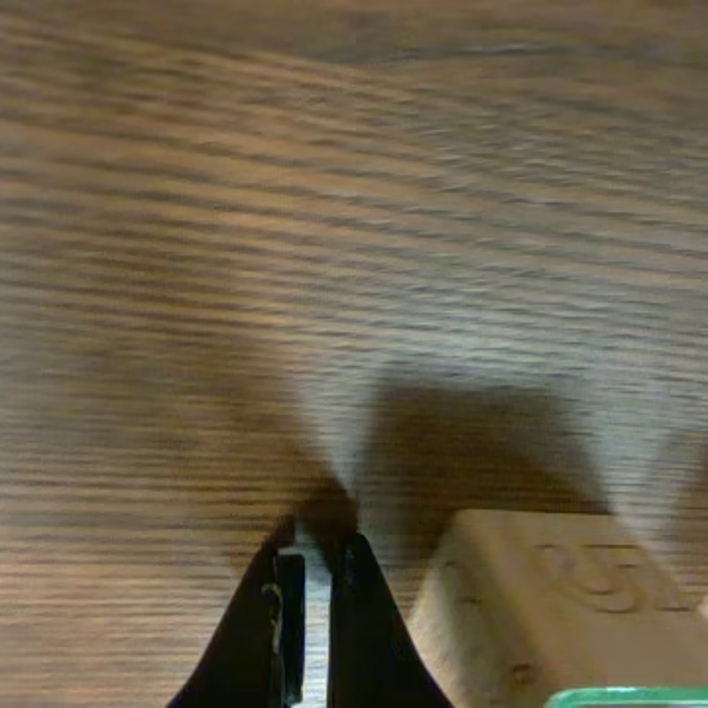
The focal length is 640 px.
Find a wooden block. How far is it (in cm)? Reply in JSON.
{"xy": [553, 616], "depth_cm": 7.9}
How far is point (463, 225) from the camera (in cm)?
7.7
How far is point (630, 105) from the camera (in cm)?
7.3
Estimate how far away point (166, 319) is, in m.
0.076
